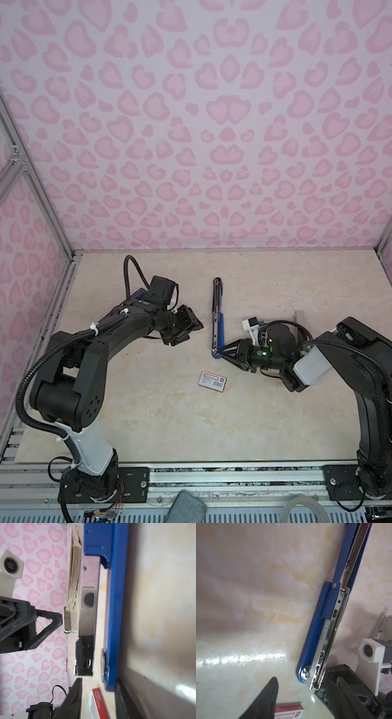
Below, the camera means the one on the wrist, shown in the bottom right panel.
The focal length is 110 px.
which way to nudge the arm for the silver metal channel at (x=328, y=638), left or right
right
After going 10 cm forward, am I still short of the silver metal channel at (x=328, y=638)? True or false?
false
